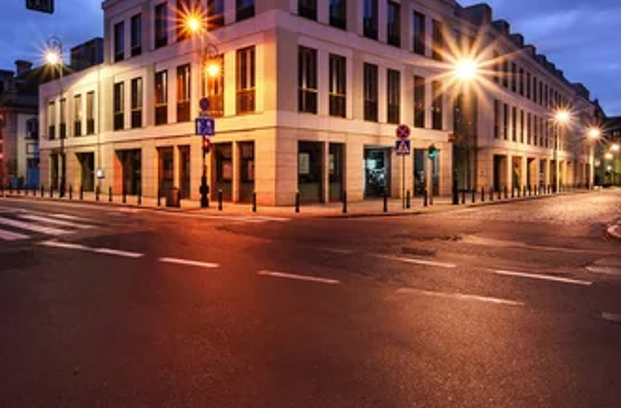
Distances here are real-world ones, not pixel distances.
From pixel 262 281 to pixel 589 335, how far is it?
429 centimetres

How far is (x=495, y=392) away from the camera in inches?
168

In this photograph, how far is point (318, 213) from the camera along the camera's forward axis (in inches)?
869

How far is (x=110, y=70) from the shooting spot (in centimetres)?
3634

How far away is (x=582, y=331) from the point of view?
589 centimetres

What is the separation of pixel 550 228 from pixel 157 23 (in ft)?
82.8

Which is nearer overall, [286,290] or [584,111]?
[286,290]

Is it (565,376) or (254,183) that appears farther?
(254,183)

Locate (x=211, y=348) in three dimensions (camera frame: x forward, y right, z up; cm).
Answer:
(507, -92, -133)

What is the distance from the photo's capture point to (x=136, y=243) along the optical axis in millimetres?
12278

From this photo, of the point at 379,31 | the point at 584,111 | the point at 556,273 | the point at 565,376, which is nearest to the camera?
the point at 565,376

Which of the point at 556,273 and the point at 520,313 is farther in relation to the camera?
the point at 556,273

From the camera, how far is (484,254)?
1140 cm

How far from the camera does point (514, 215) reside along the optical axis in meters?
22.8

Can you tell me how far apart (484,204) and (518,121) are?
2481cm

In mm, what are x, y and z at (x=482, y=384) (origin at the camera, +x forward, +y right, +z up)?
(4404, 1307, -1379)

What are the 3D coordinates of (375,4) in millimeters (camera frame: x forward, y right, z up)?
(31087, 3583, 11311)

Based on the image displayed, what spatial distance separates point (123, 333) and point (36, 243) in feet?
25.8

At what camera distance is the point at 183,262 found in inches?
387

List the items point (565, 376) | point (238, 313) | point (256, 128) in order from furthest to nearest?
point (256, 128)
point (238, 313)
point (565, 376)

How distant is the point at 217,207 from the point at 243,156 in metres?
3.88

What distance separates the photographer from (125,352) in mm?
4901

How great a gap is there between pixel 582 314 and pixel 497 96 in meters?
42.4
